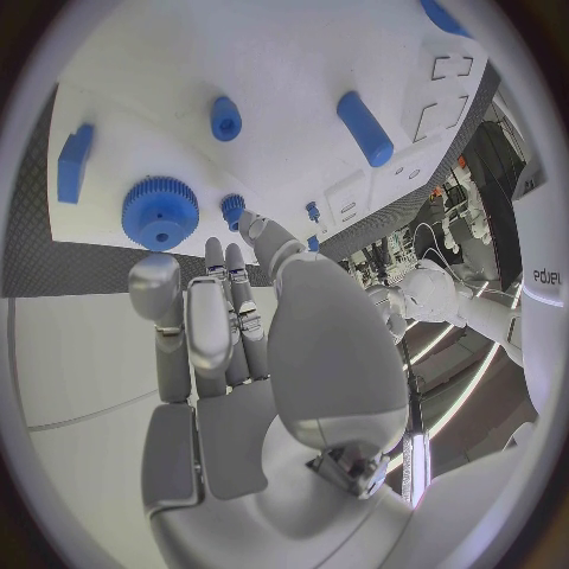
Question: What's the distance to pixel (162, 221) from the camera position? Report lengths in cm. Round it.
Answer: 9 cm

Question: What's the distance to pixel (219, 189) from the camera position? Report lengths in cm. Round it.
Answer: 11 cm

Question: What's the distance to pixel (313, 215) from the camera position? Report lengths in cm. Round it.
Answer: 19 cm

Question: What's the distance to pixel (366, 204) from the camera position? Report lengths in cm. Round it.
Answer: 23 cm

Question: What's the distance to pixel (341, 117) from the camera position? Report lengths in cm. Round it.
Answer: 7 cm

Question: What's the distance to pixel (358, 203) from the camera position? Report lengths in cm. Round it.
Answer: 22 cm

